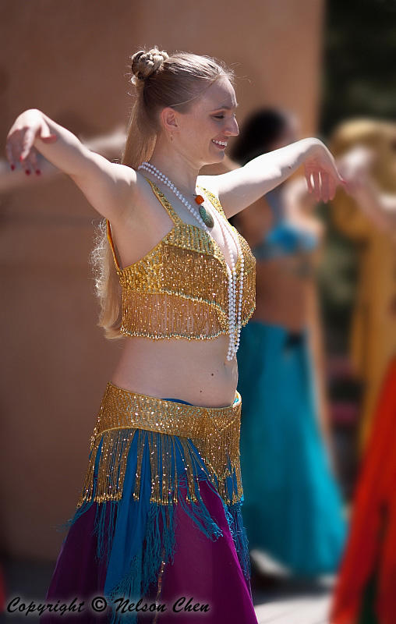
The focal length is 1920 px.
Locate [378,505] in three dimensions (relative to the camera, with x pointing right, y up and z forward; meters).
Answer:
(0.57, -0.61, 6.02)

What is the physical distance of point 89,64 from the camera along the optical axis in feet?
24.3

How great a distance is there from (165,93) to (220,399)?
73cm

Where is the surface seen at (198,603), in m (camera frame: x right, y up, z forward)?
(0.00, -0.65, 4.26)

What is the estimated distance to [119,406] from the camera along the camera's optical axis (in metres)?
4.43

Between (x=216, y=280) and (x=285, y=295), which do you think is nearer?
(x=216, y=280)

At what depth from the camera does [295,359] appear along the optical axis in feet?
24.5

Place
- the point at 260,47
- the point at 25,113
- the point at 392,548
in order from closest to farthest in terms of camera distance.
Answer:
1. the point at 25,113
2. the point at 392,548
3. the point at 260,47

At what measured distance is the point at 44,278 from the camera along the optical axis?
25.4 feet

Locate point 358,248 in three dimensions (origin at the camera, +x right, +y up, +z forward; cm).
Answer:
(55, 22, 659)

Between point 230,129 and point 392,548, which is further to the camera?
point 392,548

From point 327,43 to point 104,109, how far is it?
3.52 feet

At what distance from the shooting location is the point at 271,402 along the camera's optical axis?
7.53 m

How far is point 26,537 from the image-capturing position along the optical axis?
7887mm

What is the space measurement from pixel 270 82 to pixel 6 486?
2.09 meters

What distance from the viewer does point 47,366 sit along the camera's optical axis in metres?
7.79

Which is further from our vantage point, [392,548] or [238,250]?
[392,548]

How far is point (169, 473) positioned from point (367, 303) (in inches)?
89.5

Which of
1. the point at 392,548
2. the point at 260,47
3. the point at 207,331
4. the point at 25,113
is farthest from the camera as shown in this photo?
the point at 260,47

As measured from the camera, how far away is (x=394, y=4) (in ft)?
21.6

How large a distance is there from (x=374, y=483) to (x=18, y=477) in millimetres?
2253

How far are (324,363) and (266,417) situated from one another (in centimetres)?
58

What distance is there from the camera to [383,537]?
5.99 m
